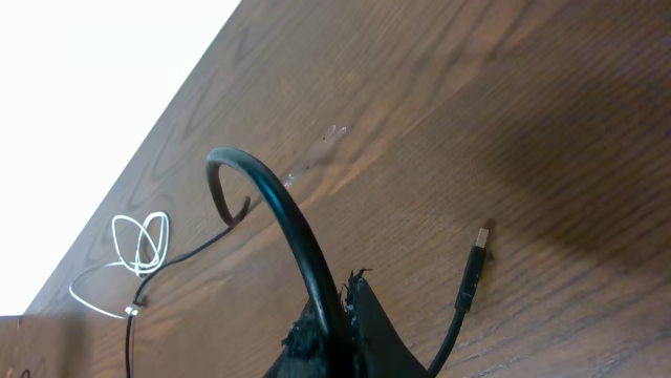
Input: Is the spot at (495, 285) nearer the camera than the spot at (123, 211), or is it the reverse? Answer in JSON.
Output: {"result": "spot at (495, 285)"}
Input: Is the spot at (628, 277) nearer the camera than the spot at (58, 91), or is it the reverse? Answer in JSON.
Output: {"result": "spot at (628, 277)"}
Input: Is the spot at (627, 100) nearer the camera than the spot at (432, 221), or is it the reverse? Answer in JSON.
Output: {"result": "spot at (627, 100)"}
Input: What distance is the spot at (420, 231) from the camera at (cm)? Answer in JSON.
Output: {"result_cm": 21.8}
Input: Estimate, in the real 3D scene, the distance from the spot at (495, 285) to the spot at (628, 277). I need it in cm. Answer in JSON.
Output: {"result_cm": 5.6}
